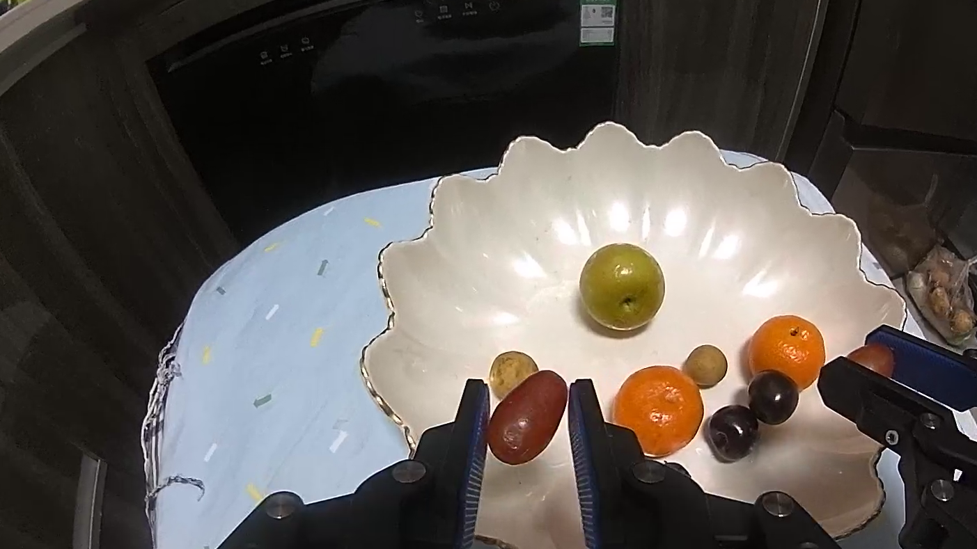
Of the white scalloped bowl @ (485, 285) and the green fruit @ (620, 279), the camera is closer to the green fruit.
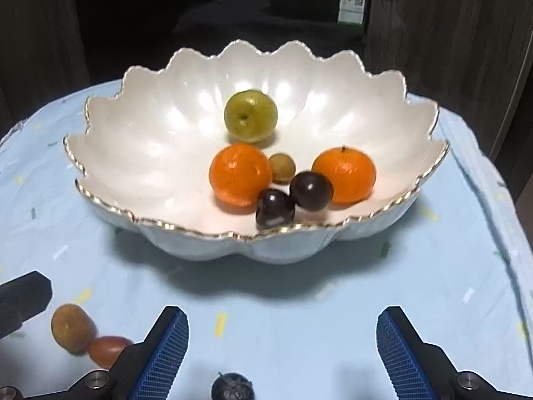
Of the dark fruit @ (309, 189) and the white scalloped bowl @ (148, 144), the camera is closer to the dark fruit.
